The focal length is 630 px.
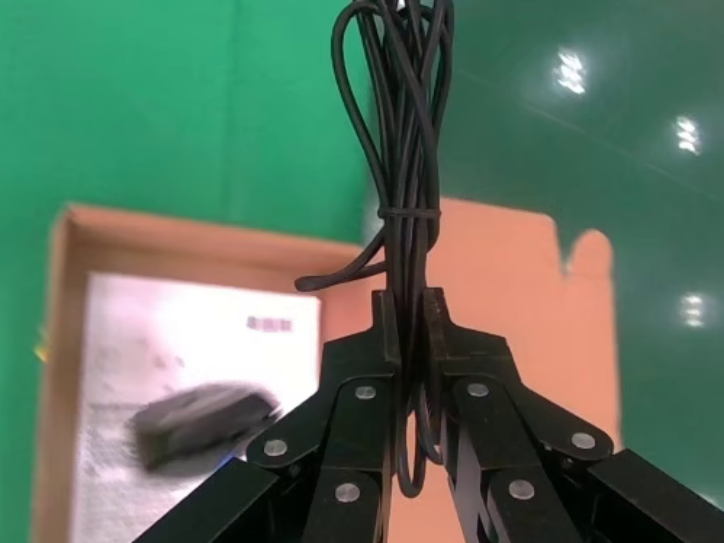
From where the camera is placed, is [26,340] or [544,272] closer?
[26,340]

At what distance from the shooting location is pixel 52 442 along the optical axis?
0.983 ft

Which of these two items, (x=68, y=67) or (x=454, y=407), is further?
(x=68, y=67)

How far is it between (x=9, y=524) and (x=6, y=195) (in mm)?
172

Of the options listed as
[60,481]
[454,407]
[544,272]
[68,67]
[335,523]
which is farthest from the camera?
[544,272]

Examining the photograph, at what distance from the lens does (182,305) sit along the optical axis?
358mm

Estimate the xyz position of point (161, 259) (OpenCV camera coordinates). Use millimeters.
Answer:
(-113, -7, 359)

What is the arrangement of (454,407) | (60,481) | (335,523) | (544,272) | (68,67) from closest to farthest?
1. (335,523)
2. (454,407)
3. (60,481)
4. (68,67)
5. (544,272)

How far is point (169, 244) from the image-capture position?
35.0 cm

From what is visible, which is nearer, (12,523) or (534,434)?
(534,434)

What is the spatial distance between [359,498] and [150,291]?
11.42 inches

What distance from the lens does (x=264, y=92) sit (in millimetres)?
445

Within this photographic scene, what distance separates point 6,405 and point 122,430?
60mm

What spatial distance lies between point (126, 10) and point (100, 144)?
9.2 centimetres

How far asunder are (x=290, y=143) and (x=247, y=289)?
0.410 ft

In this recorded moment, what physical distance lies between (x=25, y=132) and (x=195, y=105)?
0.340 feet

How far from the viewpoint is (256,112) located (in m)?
0.438

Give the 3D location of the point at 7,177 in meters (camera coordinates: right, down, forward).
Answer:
(-0.191, -0.050, 0.345)

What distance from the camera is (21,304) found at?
0.337 metres

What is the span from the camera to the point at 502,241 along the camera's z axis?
0.448 m

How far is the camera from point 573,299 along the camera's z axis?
47.0 centimetres

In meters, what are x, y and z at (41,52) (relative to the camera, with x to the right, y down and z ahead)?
(-0.183, -0.124, 0.368)

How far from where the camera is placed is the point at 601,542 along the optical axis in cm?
9.3
